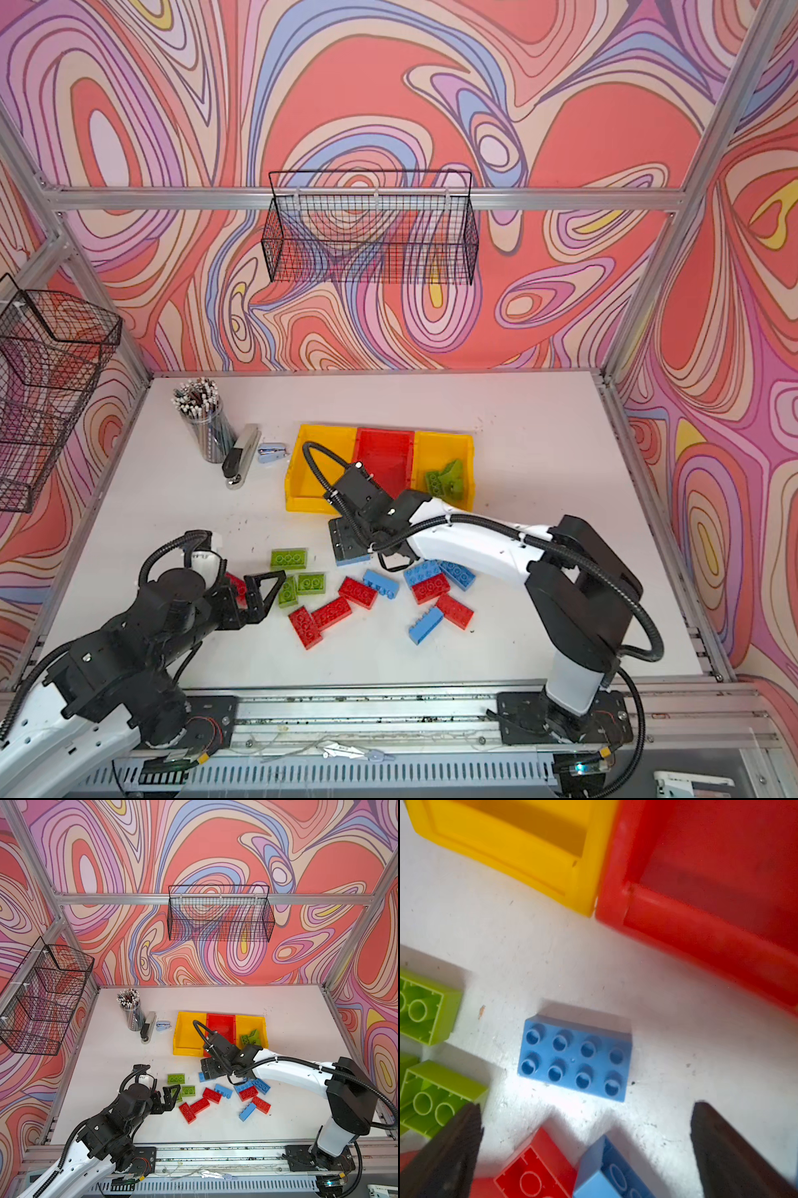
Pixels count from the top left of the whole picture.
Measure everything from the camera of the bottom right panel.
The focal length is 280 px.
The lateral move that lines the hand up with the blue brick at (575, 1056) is 0.3 centimeters to the left.
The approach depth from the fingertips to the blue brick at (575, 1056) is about 5.7 centimeters.
